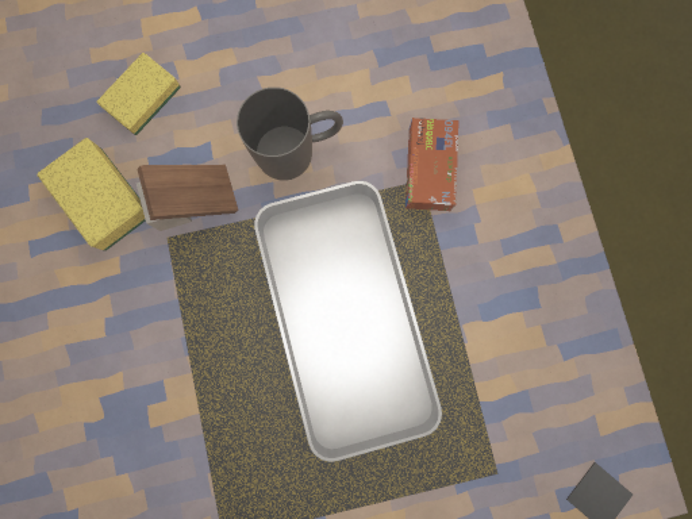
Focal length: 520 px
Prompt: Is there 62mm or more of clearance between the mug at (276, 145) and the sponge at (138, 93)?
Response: Yes.

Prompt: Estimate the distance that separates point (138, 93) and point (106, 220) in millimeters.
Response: 166mm.

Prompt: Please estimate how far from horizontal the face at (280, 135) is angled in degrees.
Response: 1 deg.

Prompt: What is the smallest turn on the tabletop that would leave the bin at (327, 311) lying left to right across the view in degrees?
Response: 75 deg.

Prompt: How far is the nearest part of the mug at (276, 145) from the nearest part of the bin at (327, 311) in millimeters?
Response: 34mm.

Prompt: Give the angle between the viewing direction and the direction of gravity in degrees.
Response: 8 deg.

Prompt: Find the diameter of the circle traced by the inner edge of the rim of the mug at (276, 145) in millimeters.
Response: 76mm.

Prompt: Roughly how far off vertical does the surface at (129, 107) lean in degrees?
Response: 90 deg.

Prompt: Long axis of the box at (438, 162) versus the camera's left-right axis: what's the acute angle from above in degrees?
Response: 86 deg.

